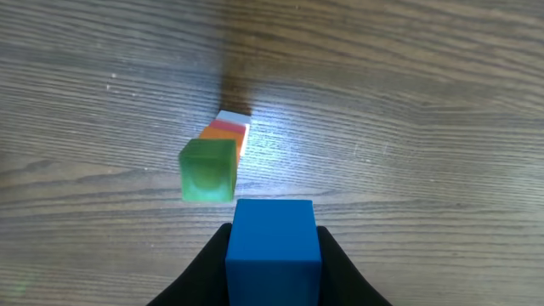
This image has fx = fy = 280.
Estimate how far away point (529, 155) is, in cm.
25.3
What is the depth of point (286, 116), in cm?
23.3
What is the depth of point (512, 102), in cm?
23.6
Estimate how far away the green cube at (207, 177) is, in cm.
14.9
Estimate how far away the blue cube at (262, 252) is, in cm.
7.8
